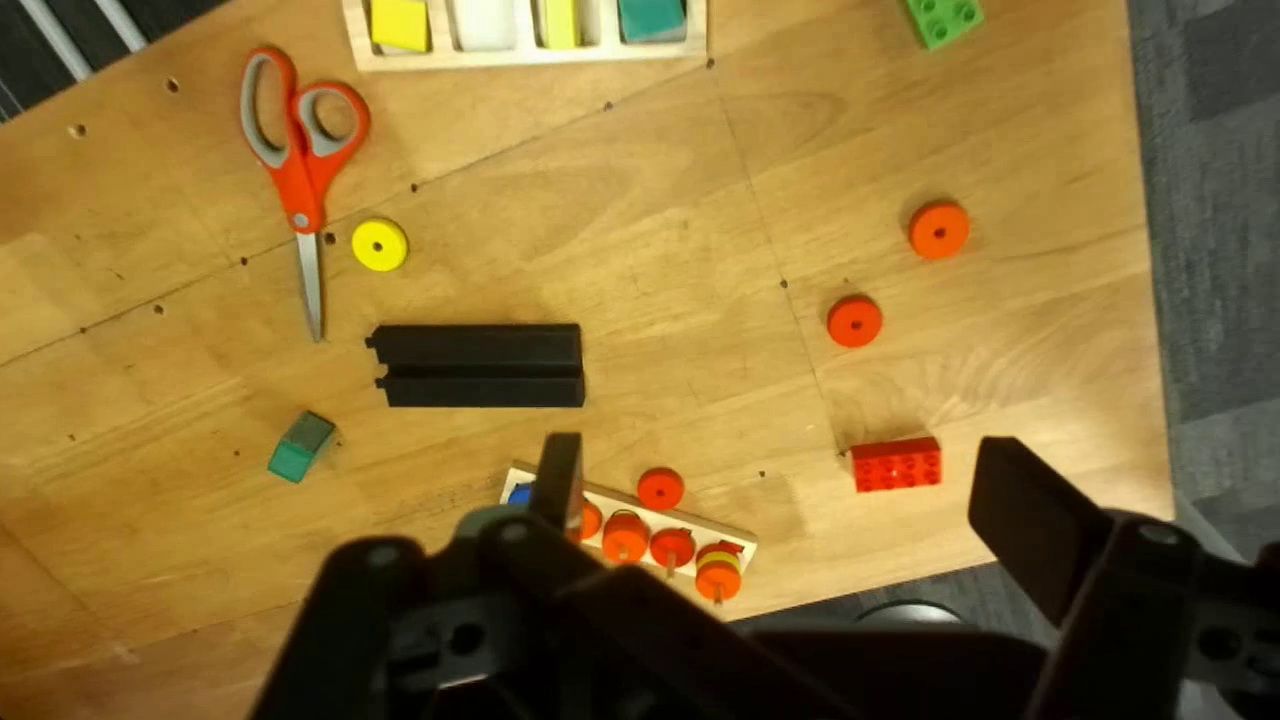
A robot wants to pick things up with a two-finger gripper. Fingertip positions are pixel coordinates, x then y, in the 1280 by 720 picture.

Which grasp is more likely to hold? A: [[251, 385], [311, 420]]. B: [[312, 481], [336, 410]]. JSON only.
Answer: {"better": "B", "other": "finger_hits_object"}

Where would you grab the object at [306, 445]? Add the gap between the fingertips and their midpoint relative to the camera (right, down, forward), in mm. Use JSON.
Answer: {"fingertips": [[279, 424], [338, 455]], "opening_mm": 51, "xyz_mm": [-270, 62, 594]}

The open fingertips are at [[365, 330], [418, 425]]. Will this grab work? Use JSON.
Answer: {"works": false, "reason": "slips"}

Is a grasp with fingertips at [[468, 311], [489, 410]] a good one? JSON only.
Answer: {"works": true}

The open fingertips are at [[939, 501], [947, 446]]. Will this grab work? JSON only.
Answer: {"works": false, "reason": "slips"}

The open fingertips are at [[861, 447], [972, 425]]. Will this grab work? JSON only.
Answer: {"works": false, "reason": "finger_hits_object"}

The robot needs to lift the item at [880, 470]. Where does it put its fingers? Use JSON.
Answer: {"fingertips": [[843, 472], [944, 438]]}

